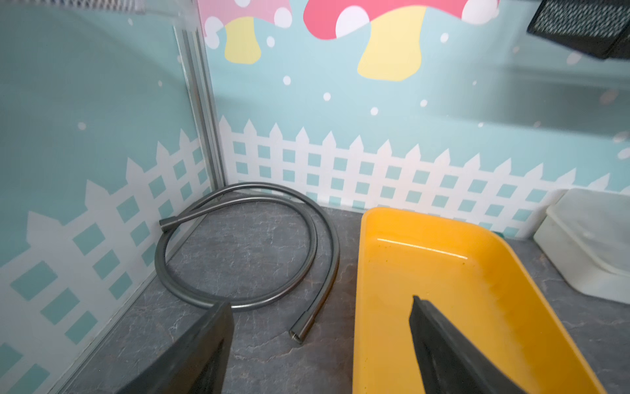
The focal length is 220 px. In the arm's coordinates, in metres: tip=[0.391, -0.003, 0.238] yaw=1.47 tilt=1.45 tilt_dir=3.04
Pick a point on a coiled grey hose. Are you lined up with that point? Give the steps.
Coiled grey hose: pixel (332, 259)
Where the gripper would land if lowered vertically: below the image
Gap right in the image ~ 0.041 m
Gap up in the image ~ 0.208 m
Image right, in the arm's axes = (cos(yaw), sin(yaw)) = (cos(1.47), sin(1.47)) = (0.101, 0.995)
Image up, in the arm's axes = (-sin(yaw), cos(yaw)) = (-0.995, 0.101)
Move = gap right * image right + gap up * image up = 0.041 * (0.101, 0.995) + 0.208 * (-0.995, 0.101) = (-0.203, 0.062) m
Target = tip + move = (0.391, -0.003) + (-0.203, 0.062) = (0.188, 0.059) m
Distance to move = sqrt((-0.203)**2 + 0.062**2) = 0.212 m
Lined up (within 0.02 m)? 0.212 >= 0.02, so no
